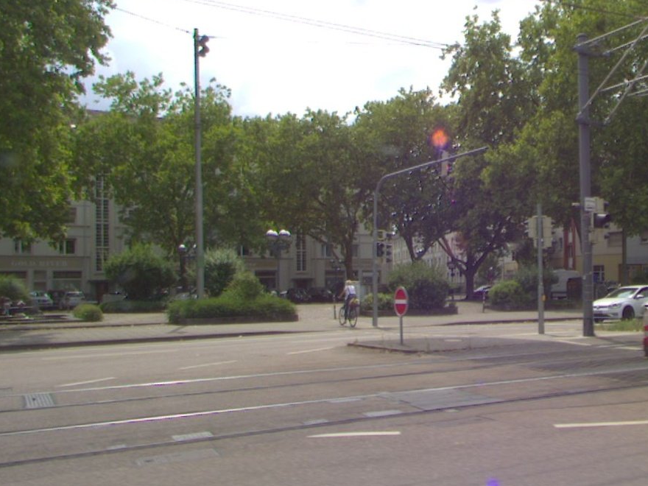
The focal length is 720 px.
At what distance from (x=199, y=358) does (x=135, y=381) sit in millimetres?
4395

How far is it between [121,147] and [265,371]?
153ft

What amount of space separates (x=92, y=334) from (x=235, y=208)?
104 ft

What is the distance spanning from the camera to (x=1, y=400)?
10024 mm

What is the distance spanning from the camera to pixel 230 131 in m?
56.1

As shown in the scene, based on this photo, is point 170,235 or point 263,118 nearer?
point 263,118

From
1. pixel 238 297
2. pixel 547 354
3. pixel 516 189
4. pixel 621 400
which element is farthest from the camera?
pixel 516 189

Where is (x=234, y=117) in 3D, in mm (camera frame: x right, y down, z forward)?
(-6905, -9739, 61311)

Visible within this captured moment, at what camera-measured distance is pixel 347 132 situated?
207 ft

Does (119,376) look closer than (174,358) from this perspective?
Yes

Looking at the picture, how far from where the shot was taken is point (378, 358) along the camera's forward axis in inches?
557

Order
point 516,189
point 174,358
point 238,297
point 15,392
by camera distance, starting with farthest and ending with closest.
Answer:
point 516,189
point 238,297
point 174,358
point 15,392

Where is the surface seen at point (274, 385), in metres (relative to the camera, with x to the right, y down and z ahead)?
(-0.68, 1.98, 10.67)

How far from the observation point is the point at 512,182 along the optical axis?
43342 millimetres

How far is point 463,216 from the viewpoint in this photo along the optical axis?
2429 inches

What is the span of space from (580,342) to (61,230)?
5816cm

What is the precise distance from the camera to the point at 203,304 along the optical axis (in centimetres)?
3020

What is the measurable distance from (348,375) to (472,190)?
148 feet

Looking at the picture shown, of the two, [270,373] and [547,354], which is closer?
[270,373]

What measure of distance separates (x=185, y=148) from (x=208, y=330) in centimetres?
3111

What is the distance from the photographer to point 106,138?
186 ft

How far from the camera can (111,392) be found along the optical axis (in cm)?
1038

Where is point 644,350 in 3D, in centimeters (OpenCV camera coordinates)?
(658, 213, 1396)
